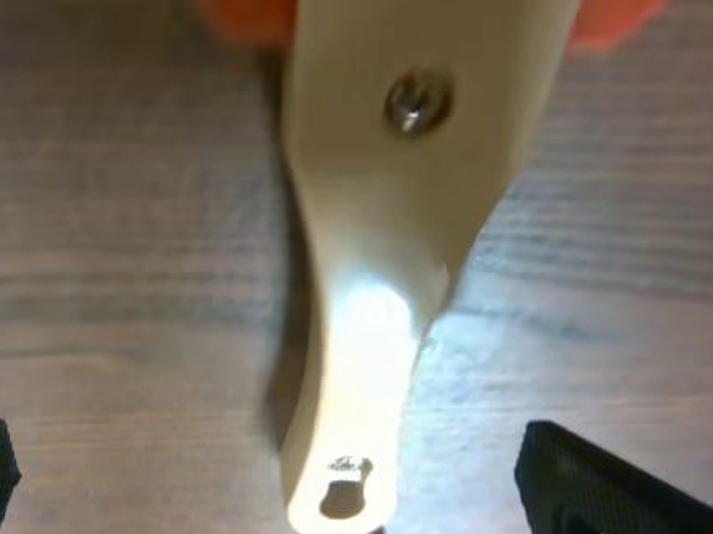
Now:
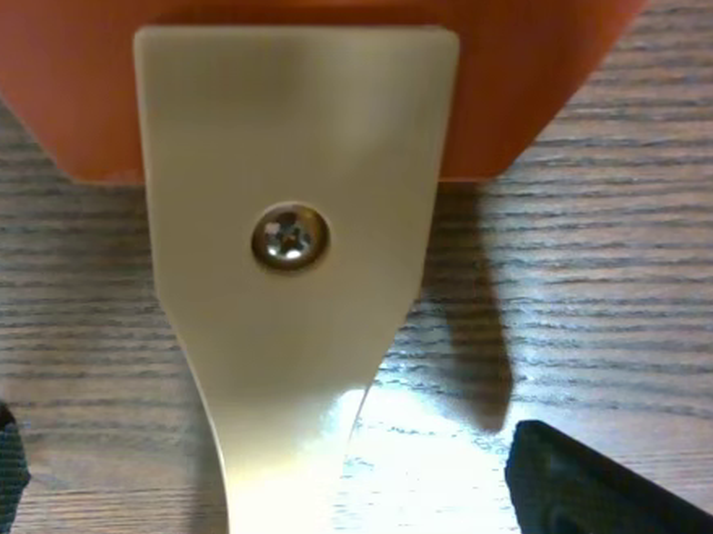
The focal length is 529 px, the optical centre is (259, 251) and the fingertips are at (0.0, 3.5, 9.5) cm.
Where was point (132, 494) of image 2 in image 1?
[215, 368]
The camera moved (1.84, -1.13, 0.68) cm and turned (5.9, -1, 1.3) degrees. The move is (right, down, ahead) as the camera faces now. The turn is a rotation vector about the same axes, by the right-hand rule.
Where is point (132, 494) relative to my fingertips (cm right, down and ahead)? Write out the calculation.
Match in image 1: (215, 368)
Lens distortion: small
With the camera's turn undone = (215, 368) rotated by (-5.9, 1, -1.3) degrees = (227, 427)
Disparity in x = 227 − 132 = 95 px
Pixels from centre = 227 − 259 = -32 px
Depth = (focal length × move right − pixels from centre × move ahead) ÷ disparity = (529 × 1.84 − (-32) × 0.68) ÷ 95 = (973.36 − (-21.76)) ÷ 95 = 995.12 ÷ 95 = 10.5 cm
Right of the camera = (x − centre x) × depth ÷ focal length = (132 − 259) × 10.5 ÷ 529 = -2.5 cm
Down from the camera = (y − centre y) × depth ÷ focal length = (494 − 251) × 10.5 ÷ 529 = 4.8 cm
Offset = (right, down, depth) − fingertips = (-2.5, 4.8, 10.5) − (0.0, 3.5, 9.5) = (-2.5, 1.3, 1.0) cm
If I closed now, would that point be between the fingertips? maybe
